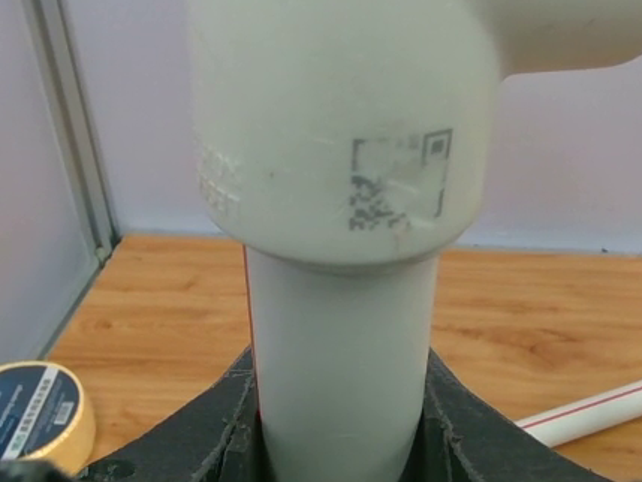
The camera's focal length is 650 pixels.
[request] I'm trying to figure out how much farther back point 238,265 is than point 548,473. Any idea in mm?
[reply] 597 mm
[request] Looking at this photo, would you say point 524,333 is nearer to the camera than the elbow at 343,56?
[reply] nope
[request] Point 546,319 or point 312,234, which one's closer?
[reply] point 312,234
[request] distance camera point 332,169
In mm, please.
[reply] 63 mm
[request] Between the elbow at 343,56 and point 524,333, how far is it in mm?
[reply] 553 mm
